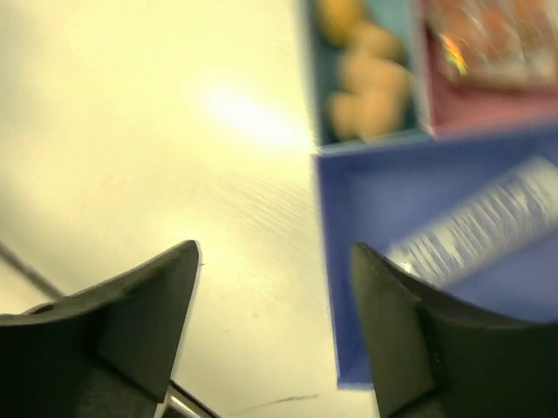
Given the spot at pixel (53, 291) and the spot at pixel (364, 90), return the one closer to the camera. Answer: spot at pixel (364, 90)
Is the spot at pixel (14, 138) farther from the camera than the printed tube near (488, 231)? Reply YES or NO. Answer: YES
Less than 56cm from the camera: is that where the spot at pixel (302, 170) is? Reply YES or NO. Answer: YES
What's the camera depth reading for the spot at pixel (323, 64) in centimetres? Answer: 28.3
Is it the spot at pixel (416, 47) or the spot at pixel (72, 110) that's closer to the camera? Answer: spot at pixel (416, 47)
